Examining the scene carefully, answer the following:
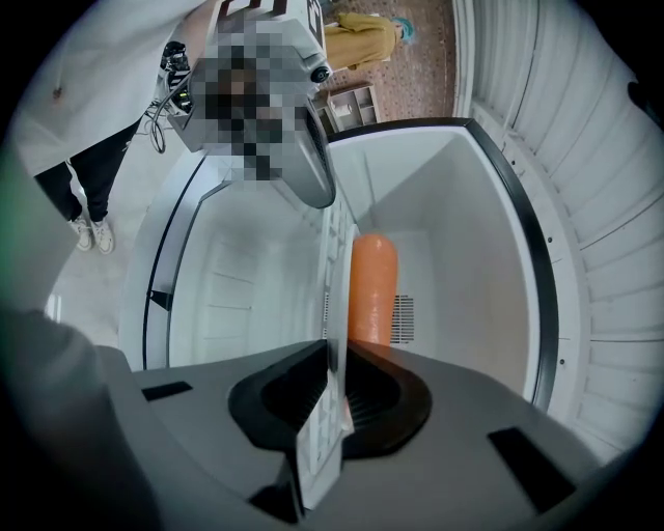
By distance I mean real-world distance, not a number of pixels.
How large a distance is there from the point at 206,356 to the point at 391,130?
1.400 feet

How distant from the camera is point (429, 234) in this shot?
0.857 ft

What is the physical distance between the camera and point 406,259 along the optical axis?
0.907 ft

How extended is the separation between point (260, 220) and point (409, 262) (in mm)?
293

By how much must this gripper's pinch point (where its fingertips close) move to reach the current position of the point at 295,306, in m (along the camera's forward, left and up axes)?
(0.222, 0.075, -0.040)

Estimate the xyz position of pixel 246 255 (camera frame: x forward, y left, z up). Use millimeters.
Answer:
(325, 195, 18)

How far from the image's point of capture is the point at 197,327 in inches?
8.29

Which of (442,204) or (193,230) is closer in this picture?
(442,204)

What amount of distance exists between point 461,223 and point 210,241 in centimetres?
38.4

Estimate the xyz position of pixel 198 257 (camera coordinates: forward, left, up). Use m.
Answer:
(0.227, 0.238, 0.011)

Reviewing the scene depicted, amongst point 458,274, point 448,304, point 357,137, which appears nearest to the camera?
point 357,137

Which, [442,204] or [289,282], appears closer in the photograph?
[442,204]

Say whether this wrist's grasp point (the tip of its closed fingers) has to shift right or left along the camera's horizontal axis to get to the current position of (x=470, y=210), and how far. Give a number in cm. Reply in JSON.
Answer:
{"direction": "right", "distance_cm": 14.1}

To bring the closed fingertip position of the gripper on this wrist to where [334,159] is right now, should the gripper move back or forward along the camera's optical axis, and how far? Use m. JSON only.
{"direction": "forward", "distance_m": 0.049}

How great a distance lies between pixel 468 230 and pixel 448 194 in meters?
0.062

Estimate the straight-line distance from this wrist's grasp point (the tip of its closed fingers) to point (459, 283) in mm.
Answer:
166

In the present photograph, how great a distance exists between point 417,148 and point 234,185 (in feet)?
0.803

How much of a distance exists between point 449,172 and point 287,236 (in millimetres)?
315

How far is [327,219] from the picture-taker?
149 millimetres

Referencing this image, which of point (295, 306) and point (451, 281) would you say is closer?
point (451, 281)

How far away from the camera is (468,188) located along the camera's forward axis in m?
0.115

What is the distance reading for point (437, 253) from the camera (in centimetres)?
22.7

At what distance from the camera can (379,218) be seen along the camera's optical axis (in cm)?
25.7

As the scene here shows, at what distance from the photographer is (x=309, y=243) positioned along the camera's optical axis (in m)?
0.353

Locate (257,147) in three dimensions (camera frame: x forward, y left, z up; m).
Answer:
(0.080, 0.048, 0.074)

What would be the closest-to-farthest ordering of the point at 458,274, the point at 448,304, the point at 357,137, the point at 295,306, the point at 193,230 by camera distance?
1. the point at 357,137
2. the point at 458,274
3. the point at 448,304
4. the point at 193,230
5. the point at 295,306

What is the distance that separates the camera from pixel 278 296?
346 mm
